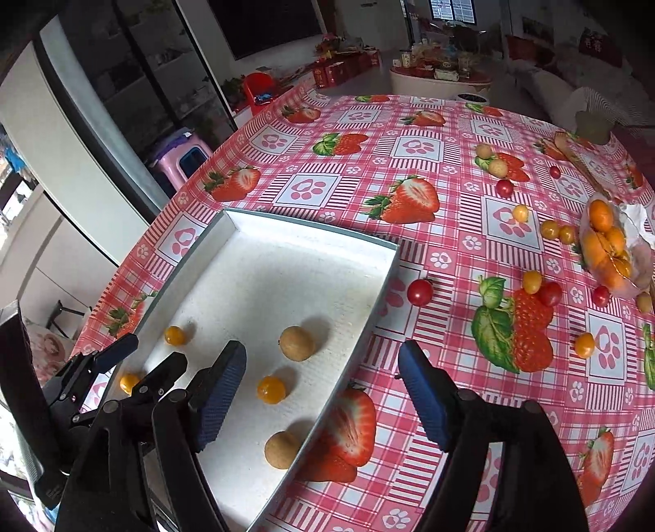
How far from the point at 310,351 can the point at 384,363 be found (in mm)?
55

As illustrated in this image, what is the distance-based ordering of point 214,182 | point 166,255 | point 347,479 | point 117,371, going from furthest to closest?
point 214,182 → point 166,255 → point 117,371 → point 347,479

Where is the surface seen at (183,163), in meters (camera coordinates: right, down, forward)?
(-0.739, -0.629, 1.106)

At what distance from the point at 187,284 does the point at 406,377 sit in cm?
24.6

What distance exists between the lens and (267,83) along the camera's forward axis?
1.572m

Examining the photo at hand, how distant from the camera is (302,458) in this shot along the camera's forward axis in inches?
5.21

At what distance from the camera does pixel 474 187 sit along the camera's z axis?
244 mm

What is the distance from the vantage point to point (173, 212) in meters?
0.289

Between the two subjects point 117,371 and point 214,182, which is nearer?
point 117,371

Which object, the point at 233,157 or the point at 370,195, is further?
the point at 233,157

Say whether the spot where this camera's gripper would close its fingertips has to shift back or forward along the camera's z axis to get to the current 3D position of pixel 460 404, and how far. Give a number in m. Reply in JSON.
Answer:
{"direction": "back", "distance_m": 0.060}

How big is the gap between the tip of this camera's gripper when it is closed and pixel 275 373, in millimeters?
77

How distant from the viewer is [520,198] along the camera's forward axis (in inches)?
8.64

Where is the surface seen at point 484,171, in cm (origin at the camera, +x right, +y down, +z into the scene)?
(21.2, -14.1, 25.5)

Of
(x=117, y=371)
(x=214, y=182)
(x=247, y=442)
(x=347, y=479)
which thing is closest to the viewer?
(x=347, y=479)

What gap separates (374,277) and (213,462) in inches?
8.25

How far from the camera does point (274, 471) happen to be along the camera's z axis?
0.143m

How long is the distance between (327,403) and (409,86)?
171.7 centimetres

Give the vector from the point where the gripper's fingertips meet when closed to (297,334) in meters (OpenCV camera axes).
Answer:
(-0.018, 0.002, 0.046)

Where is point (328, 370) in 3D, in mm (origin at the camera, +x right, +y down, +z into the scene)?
(5, 67, 178)

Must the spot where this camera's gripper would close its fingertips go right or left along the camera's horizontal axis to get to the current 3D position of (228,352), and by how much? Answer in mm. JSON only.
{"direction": "left", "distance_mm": 42}

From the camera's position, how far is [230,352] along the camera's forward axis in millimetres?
103

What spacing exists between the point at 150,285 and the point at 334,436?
274mm

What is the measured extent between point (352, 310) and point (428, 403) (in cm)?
12.4

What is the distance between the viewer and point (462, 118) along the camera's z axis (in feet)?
1.114

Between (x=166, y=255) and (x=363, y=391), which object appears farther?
(x=166, y=255)

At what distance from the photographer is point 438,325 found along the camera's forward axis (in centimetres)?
17.8
